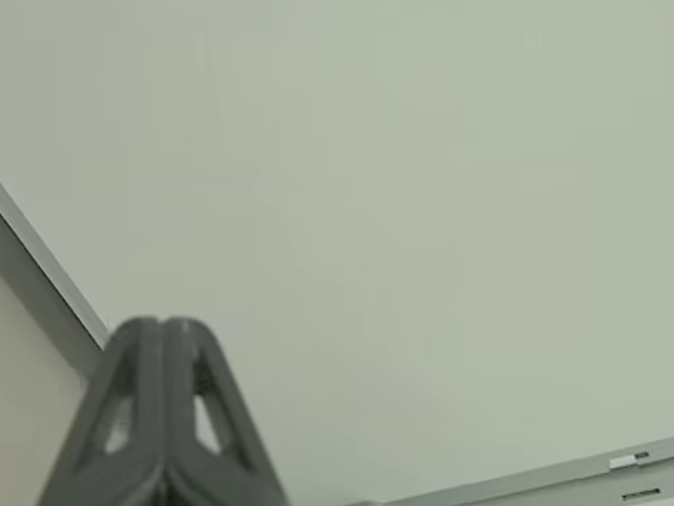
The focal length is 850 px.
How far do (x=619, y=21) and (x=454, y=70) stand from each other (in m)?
0.119

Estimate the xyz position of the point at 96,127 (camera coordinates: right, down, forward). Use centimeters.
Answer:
(-21.2, -11.4, 74.1)

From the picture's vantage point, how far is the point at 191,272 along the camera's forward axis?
81.8cm

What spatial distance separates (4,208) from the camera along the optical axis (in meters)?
0.783

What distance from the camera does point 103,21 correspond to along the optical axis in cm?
69.7

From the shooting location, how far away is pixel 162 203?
0.781m

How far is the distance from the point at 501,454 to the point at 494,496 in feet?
0.216

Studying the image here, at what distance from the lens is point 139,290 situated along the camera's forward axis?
829 millimetres

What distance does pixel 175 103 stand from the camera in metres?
0.733

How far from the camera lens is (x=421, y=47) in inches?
28.14

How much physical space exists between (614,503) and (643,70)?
480 millimetres

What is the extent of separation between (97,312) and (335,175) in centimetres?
27.8

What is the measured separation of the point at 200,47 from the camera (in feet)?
2.327

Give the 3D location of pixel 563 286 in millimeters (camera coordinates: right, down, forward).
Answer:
(200, 33, 827)

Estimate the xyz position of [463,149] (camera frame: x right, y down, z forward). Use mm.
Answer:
(101, -84, 760)

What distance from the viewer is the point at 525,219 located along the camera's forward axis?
79.2 centimetres
